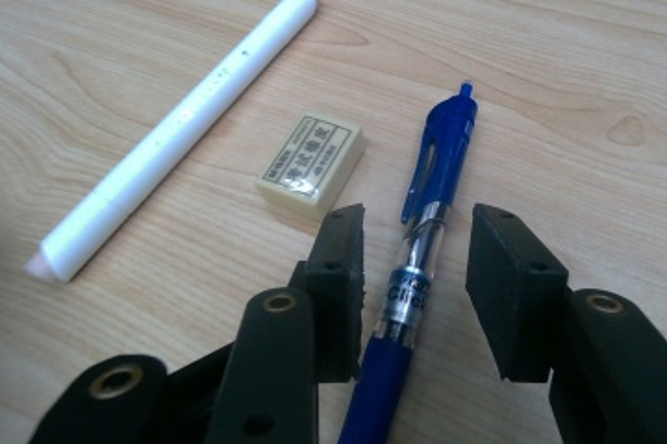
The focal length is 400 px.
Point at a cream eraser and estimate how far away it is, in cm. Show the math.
Location: (312, 165)
Edges: (288, 205), (338, 119)
Size in the image = √((338 − 288)² + (205 − 119)²) = 99 px
Physical size ≈ 3.3 cm
Distance = focal length × physical size / size in the image = 400 × 3.3 / 99 = 13.3 cm
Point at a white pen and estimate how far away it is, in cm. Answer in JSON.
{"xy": [169, 130], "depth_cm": 13.6}
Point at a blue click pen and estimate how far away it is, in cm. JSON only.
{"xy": [438, 147], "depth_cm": 13.0}
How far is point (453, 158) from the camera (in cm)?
12.7
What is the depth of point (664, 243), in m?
0.121
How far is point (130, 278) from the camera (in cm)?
12.4
